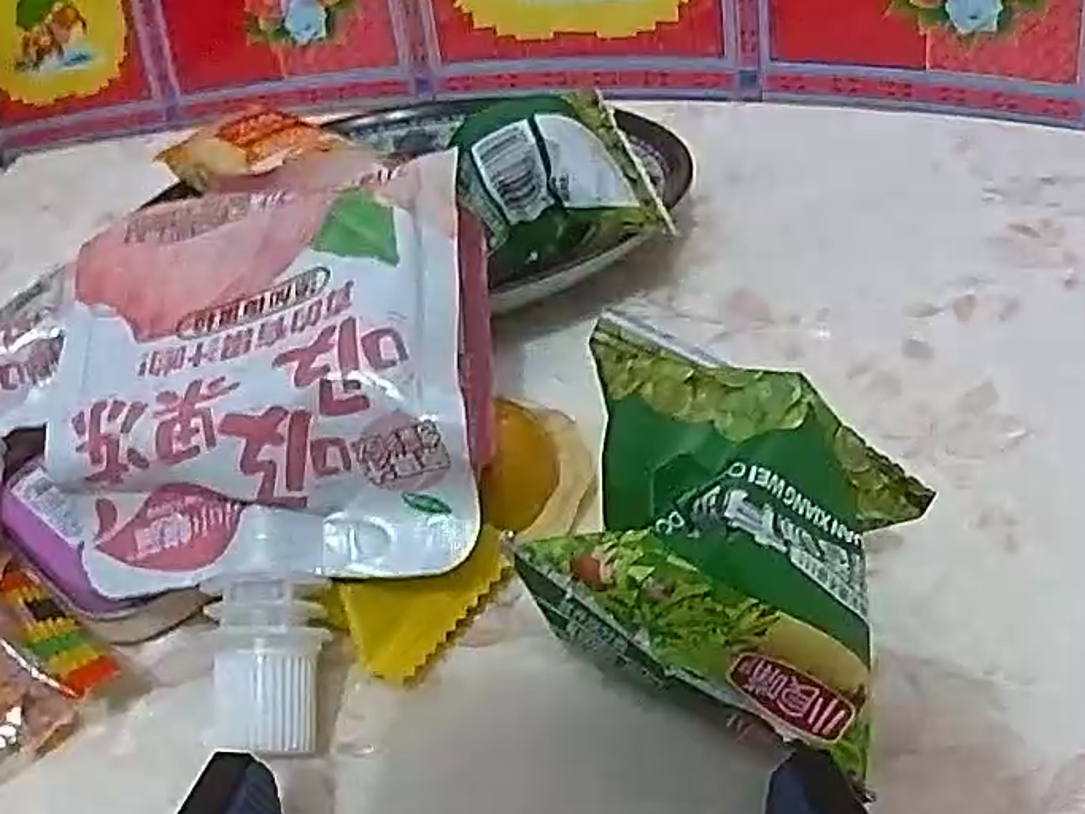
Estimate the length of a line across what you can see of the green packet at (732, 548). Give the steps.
Actual size ≈ 4.8 cm
Edges: (679, 695), (797, 374)
Size in the image = √((797 - 679)² + (695 - 374)²) = 342 px
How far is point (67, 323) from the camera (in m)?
0.153
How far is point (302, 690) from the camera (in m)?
0.147
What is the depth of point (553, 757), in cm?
13.8
